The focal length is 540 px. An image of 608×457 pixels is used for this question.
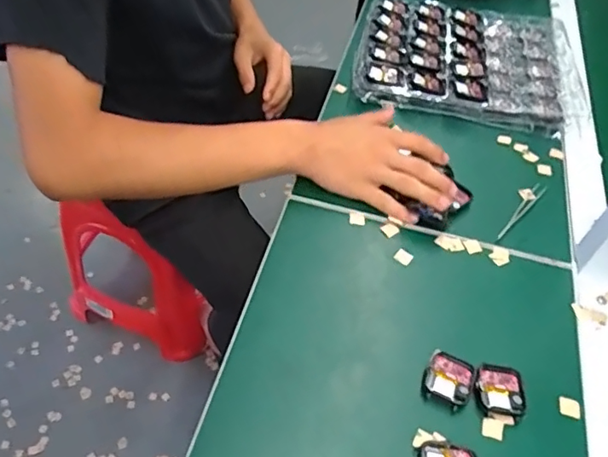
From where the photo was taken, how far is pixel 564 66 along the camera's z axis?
2.570ft

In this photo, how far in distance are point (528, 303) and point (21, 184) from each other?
61.11 inches

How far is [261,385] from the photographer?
1.427ft

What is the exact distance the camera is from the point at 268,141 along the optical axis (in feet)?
1.82

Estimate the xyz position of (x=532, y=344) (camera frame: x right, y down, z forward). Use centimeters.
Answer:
(20.5, 10.5, 49.4)

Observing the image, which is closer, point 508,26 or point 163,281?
point 508,26

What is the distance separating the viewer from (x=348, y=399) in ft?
1.45

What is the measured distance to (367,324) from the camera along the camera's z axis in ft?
1.60

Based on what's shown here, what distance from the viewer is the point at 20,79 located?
516 millimetres

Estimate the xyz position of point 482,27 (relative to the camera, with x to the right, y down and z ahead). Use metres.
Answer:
(0.263, -0.297, 0.839)

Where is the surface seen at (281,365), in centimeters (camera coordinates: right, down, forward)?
(-1.9, 11.5, 44.7)

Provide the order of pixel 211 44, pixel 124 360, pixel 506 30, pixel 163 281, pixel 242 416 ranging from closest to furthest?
pixel 242 416 < pixel 211 44 < pixel 506 30 < pixel 163 281 < pixel 124 360

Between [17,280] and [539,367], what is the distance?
4.040 feet

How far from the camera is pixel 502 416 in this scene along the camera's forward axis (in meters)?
0.44

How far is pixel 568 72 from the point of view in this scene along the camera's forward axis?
776 mm

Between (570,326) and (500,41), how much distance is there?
485mm

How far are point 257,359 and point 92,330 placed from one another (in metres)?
0.92

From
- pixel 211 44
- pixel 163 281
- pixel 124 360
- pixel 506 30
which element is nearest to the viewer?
pixel 211 44

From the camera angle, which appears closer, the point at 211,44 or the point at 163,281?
the point at 211,44

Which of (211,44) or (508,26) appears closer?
(211,44)

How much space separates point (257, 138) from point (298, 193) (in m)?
0.08

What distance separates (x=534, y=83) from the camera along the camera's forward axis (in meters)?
0.75

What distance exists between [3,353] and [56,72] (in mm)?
934
